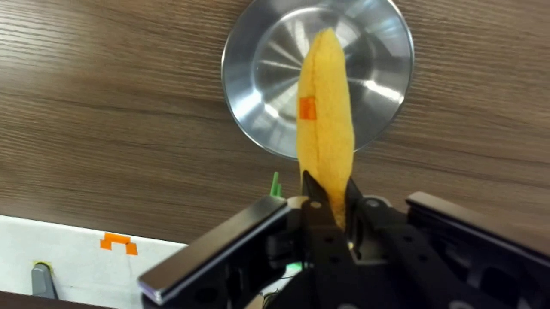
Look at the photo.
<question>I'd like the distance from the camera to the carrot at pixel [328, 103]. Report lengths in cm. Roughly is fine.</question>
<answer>13 cm</answer>
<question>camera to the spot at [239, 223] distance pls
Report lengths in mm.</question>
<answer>110 mm</answer>
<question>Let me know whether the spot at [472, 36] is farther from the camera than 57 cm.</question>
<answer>no</answer>
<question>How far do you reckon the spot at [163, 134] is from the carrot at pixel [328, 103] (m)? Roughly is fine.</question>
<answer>0.20 m</answer>
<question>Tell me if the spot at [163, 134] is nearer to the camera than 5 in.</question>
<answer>no</answer>
